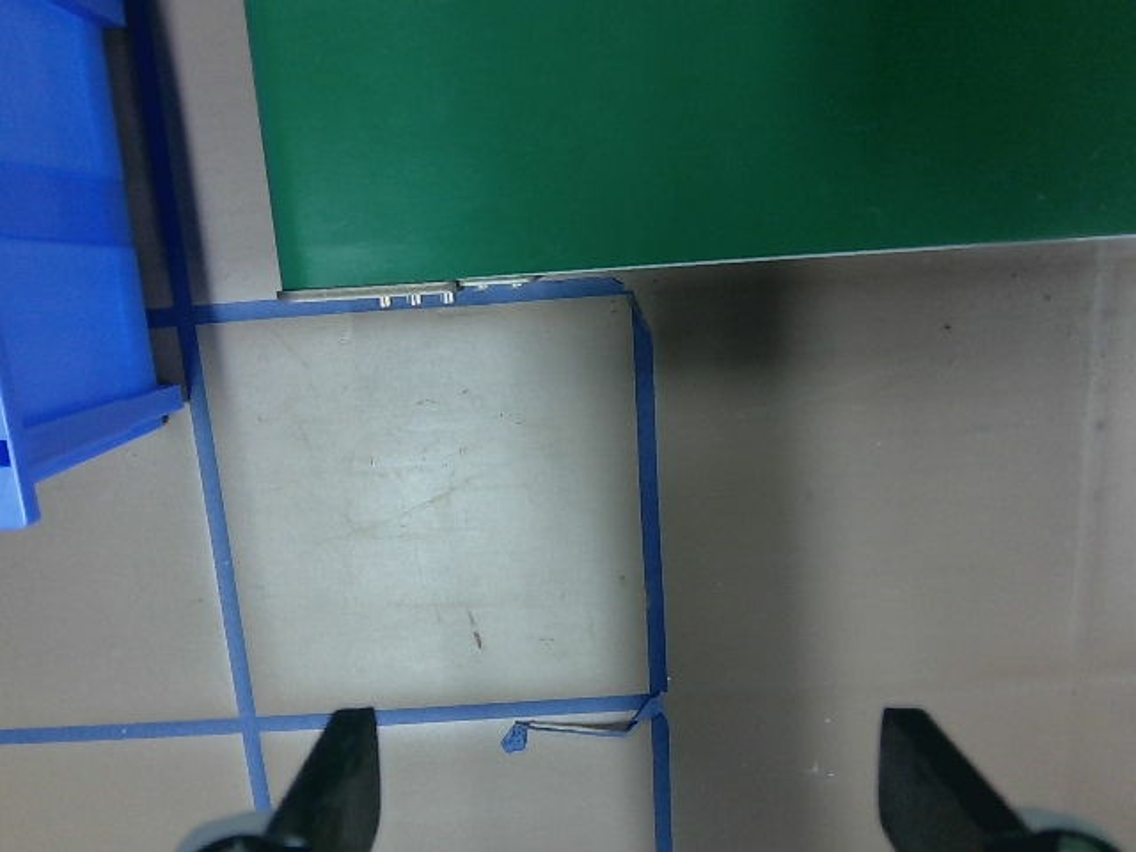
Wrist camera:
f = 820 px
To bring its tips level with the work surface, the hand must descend 293 millimeters.
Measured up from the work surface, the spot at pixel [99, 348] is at 52 millimeters.
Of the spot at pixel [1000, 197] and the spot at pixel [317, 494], the spot at pixel [1000, 197] is higher.
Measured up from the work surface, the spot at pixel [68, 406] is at 85 millimeters.
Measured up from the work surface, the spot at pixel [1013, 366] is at 0 millimeters.
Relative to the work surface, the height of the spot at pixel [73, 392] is 80 millimeters.
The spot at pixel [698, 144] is 70 millimeters above the work surface.
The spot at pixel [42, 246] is 83 millimeters above the work surface.
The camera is 439 millimeters above the work surface.
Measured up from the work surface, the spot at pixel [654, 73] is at 70 millimeters.
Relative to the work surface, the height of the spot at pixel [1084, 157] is 71 millimeters.
